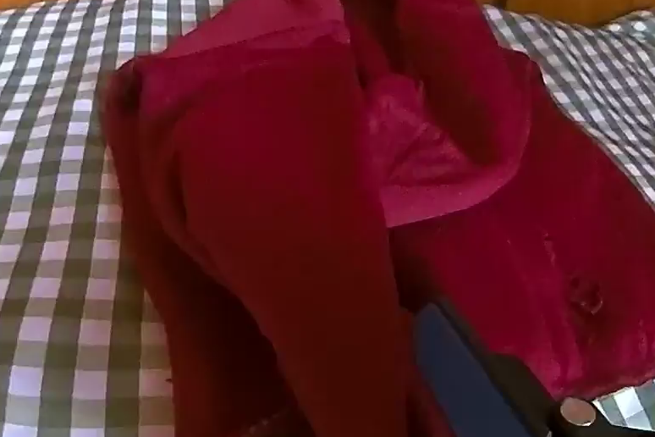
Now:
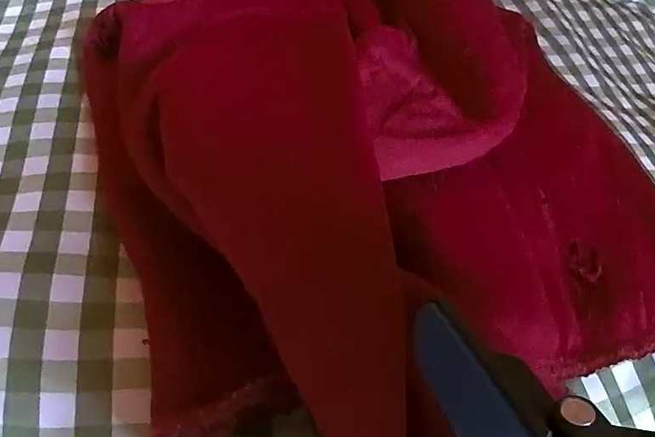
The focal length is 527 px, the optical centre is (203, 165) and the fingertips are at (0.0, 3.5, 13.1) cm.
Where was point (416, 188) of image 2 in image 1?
[421, 233]
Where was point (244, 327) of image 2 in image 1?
[260, 369]
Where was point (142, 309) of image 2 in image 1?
[166, 351]
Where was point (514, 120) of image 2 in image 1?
[518, 161]
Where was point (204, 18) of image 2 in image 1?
[220, 71]
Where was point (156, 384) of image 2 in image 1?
[179, 420]
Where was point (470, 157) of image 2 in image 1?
[474, 201]
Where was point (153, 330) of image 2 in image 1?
[176, 370]
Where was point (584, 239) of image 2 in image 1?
[585, 272]
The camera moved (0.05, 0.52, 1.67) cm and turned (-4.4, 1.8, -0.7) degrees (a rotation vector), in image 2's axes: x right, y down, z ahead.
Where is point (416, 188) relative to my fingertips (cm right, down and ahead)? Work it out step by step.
In image 1: (421, 233)
Lens distortion: too large to triangulate
Depth ≈ 24.0 cm
Right of the camera ≈ 10.3 cm
Down from the camera ≈ 1.1 cm
From the fingertips = (right, down, depth) − fingertips = (10.3, 1.1, 24.0) − (0.0, 3.5, 13.1) = (10.3, -2.4, 10.9) cm
Is that point where the fingertips would close? no
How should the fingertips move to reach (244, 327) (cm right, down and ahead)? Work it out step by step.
In image 1: (260, 369)
Lens distortion: small
Without the rotation = (260, 369) rotated by (4.4, -1.8, 0.7) degrees = (240, 324)
Shift in x = 240 − 244 = -4 px, too small to triangulate
Depth ≈ 19.3 cm
Right of the camera ≈ 1.6 cm
Down from the camera ≈ 6.1 cm
From the fingertips = (right, down, depth) − fingertips = (1.6, 6.1, 19.3) − (0.0, 3.5, 13.1) = (1.6, 2.6, 6.2) cm
Is that point where the fingertips would close? no
